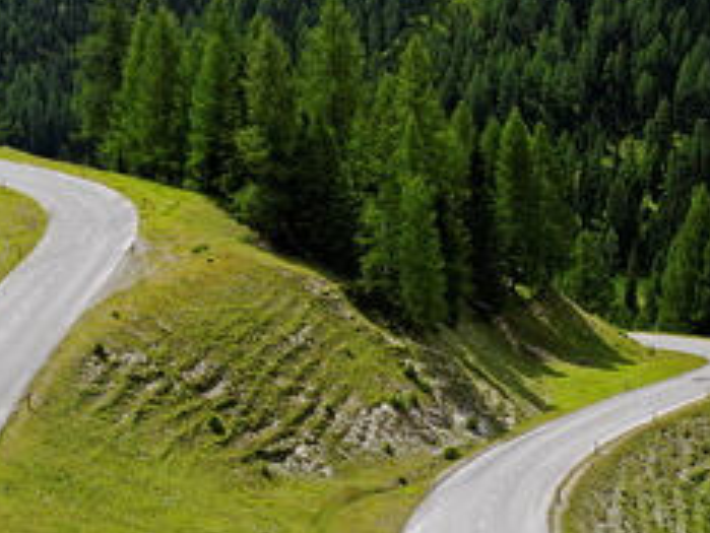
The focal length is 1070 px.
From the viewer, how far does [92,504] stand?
45441mm

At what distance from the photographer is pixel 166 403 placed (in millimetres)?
54995

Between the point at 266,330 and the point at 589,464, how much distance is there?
20206 mm

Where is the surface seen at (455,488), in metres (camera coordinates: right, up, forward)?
(5.31, -11.79, 56.77)

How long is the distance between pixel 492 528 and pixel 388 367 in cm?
1721

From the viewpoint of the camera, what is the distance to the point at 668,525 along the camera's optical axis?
5978cm

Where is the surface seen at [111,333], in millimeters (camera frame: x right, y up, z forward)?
(-13019, -3613, 57213)

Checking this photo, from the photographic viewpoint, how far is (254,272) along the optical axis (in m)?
68.2

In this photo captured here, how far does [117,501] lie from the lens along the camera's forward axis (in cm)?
4629

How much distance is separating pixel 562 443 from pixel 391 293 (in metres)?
15.4

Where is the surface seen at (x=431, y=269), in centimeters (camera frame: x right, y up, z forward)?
(516, -25, 7278)

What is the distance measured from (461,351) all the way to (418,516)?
25.3 metres

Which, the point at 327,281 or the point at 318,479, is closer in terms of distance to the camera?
the point at 318,479

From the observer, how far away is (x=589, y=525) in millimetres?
54401

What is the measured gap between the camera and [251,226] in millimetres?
76768

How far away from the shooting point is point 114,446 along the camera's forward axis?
50.8m

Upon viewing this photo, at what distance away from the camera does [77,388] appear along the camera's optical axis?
5288 centimetres

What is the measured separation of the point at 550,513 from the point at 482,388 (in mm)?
19909

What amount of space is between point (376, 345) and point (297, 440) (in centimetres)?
1177

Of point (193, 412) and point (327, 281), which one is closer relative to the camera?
point (193, 412)
